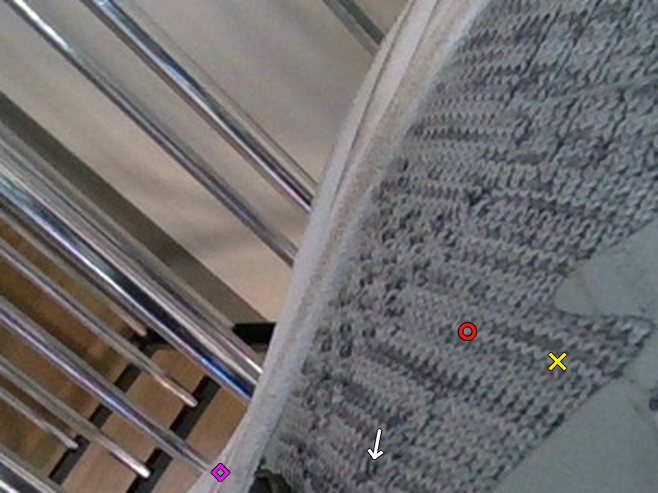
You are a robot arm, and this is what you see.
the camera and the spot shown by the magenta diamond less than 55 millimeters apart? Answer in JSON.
{"estimate": false}
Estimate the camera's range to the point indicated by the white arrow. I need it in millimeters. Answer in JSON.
{"estimate_mm": 82}
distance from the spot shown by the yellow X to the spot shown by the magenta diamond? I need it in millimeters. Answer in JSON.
{"estimate_mm": 52}
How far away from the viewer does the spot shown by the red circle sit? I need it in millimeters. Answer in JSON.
{"estimate_mm": 82}
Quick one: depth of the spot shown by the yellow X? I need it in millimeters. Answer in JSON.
{"estimate_mm": 74}
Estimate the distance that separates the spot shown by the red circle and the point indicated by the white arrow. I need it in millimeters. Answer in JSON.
{"estimate_mm": 15}
